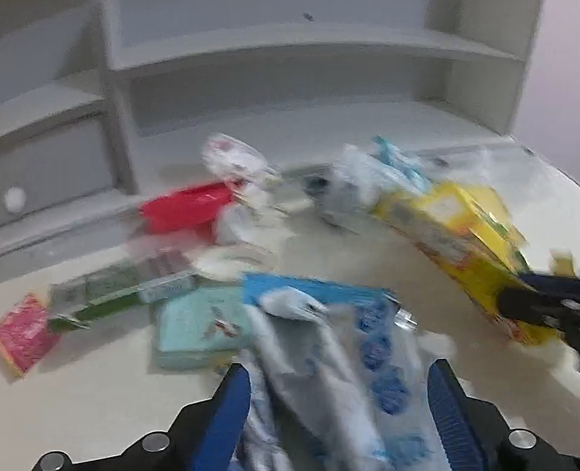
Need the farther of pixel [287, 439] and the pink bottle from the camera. not in this picture
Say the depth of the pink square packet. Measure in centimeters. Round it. 20
